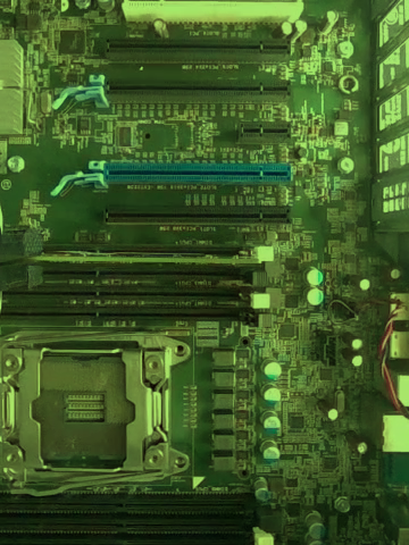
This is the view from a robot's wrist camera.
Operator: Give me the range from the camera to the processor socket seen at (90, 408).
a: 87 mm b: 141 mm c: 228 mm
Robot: c
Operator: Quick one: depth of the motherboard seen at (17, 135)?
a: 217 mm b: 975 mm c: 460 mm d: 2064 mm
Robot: a
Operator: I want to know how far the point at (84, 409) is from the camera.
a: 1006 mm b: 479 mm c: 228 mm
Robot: c
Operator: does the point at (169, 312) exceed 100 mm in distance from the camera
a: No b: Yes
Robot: b
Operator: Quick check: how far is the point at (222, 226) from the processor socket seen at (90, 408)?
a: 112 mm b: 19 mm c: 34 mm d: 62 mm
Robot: a
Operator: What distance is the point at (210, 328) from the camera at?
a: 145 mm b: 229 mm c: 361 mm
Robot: b
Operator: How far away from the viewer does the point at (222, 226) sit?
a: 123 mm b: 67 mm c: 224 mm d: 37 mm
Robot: c
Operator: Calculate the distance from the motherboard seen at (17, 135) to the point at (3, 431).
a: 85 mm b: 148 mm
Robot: b
